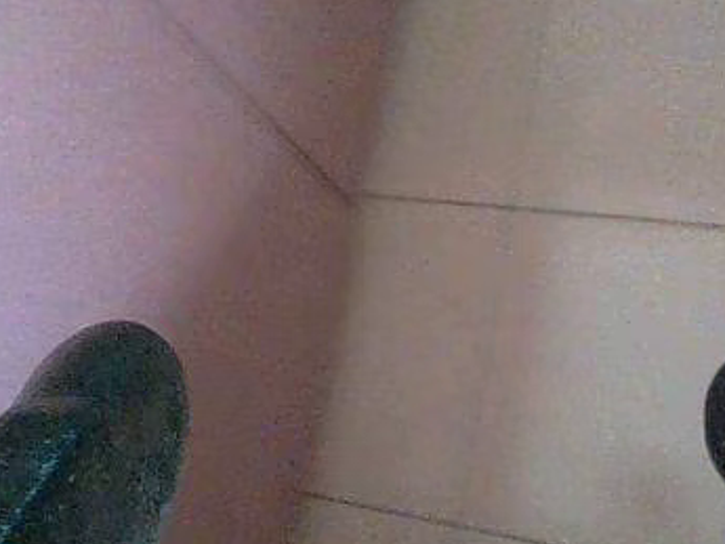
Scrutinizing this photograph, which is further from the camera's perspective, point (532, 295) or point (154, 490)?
point (532, 295)

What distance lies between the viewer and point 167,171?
0.537 metres

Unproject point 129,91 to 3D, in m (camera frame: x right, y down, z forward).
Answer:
(-0.134, -0.102, 0.496)

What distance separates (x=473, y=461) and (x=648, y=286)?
22.4 centimetres

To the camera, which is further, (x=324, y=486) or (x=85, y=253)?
(x=324, y=486)

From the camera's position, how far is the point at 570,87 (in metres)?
0.830

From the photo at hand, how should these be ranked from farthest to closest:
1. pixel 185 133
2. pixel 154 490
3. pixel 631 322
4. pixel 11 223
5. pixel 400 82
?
pixel 400 82
pixel 631 322
pixel 185 133
pixel 11 223
pixel 154 490

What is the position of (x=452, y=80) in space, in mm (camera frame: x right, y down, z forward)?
(91, -193, 870)

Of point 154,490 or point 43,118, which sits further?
point 43,118

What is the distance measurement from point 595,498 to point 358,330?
0.913 feet

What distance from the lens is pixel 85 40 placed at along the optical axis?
45.8cm

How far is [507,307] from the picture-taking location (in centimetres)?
79.5

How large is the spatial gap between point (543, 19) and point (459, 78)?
0.101 m

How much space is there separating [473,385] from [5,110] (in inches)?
19.58

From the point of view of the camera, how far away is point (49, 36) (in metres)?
0.434

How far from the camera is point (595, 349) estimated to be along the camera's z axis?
0.753 metres

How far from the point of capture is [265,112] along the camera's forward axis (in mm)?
648

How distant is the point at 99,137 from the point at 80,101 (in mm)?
23

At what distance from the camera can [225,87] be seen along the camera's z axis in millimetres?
588

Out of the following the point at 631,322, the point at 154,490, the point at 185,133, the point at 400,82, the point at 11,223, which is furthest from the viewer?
the point at 400,82

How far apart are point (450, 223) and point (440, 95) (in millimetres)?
137

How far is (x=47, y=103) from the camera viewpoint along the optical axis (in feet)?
1.433

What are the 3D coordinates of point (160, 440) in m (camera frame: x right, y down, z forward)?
(-0.023, 0.019, 0.095)
